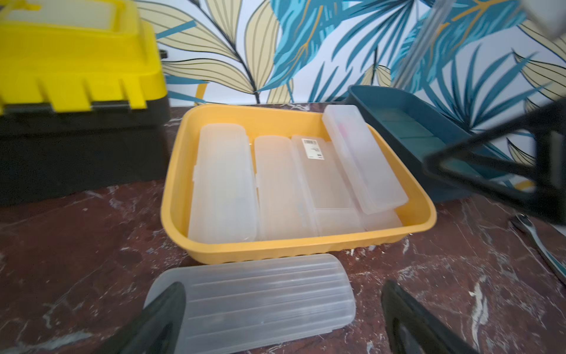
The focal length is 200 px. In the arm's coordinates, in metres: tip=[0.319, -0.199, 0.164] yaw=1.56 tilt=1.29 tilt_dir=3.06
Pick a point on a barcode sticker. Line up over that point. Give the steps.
Barcode sticker: at (311, 144)
Spot straight below the gripper: (249, 342)
Gap right in the image ≈ 0.084 m
Gap up in the image ≈ 0.288 m
Image right, in the arm's axes = (cos(yaw), sin(yaw)) = (cos(1.56), sin(1.56)) = (0.011, 1.000)
Image up, in the arm's axes = (-sin(yaw), cos(yaw)) = (-1.000, 0.011)
Move = gap right * image right + gap up * image up = 0.084 * (0.011, 1.000) + 0.288 * (-1.000, 0.011) = (-0.287, 0.087) m
Goal = tip + move = (0.319, -0.199) + (-0.287, 0.087) = (0.032, -0.112) m
Length of the move = sqrt((-0.287)^2 + 0.087^2) = 0.300 m
Lined up before moving (within 0.02 m)? 0.300 >= 0.02, so no
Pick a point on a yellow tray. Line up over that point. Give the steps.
Yellow tray: at (262, 121)
Spot straight below the gripper: (249, 342)
Gap right in the image ≈ -0.017 m (as if seen from straight overhead; perspective puts the point's pixel right of the landing spot)
Gap up in the image ≈ 0.300 m
Image right, in the arm's axes = (cos(yaw), sin(yaw)) = (cos(1.56), sin(1.56)) = (0.011, 1.000)
Image up, in the arm's axes = (-sin(yaw), cos(yaw)) = (-1.000, 0.011)
Move = gap right * image right + gap up * image up = -0.017 * (0.011, 1.000) + 0.300 * (-1.000, 0.011) = (-0.300, -0.014) m
Goal = tip + move = (0.319, -0.199) + (-0.300, -0.014) = (0.019, -0.213) m
Length of the move = sqrt((-0.300)^2 + (-0.014)^2) = 0.300 m
Lined up before moving (within 0.02 m)? 0.300 >= 0.02, so no
